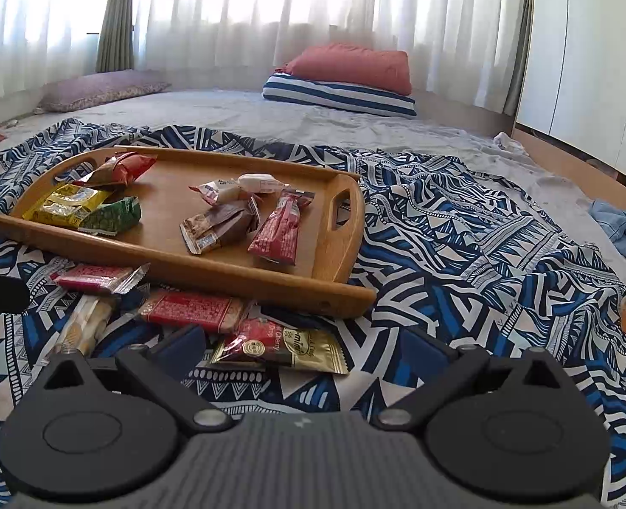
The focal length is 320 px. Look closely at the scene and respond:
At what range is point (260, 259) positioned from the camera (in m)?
0.239

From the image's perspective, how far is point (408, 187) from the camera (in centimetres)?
38.4

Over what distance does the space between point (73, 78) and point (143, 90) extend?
1.329 ft

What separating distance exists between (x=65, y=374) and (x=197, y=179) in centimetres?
32.6

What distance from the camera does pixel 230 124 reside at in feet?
2.299

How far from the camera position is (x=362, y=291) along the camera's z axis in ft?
0.648

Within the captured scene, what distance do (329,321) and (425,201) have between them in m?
0.272

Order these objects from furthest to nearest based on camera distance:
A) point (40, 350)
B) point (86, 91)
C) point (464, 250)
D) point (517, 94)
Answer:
point (517, 94)
point (86, 91)
point (464, 250)
point (40, 350)

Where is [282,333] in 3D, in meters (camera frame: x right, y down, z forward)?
(-0.017, 0.044, 0.173)

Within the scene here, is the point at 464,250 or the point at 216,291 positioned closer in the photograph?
the point at 216,291

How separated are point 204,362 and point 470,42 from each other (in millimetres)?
1787

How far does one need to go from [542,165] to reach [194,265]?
1.354m

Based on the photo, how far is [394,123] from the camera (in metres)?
1.018

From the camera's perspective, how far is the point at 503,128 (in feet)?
4.634

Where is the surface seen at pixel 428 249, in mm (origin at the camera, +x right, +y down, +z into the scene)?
(112, -4, 295)

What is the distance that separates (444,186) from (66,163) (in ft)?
1.808

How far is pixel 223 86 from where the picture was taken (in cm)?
150.8

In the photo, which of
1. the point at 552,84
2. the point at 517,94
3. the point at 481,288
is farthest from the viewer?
the point at 517,94

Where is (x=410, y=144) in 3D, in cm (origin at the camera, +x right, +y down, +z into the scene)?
(25.7, -28.8, 77.3)

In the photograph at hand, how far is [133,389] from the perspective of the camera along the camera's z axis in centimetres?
6.8

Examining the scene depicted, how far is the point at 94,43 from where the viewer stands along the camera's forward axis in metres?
1.155

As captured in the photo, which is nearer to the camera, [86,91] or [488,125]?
[86,91]

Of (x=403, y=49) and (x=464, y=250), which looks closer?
(x=464, y=250)
